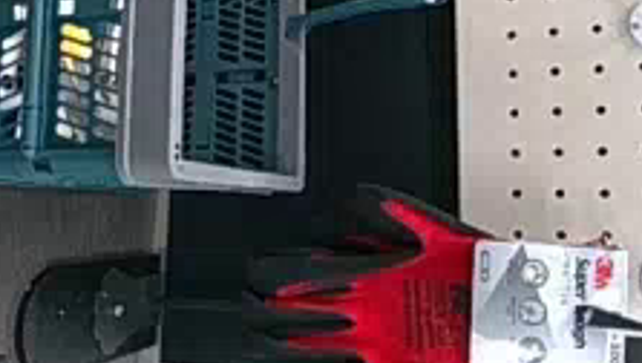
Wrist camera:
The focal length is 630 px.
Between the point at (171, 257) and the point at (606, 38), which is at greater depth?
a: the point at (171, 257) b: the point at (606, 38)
a
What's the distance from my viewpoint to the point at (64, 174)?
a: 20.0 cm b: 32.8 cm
b
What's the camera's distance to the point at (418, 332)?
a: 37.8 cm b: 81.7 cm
a
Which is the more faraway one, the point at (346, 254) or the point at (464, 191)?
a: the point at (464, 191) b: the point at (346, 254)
a
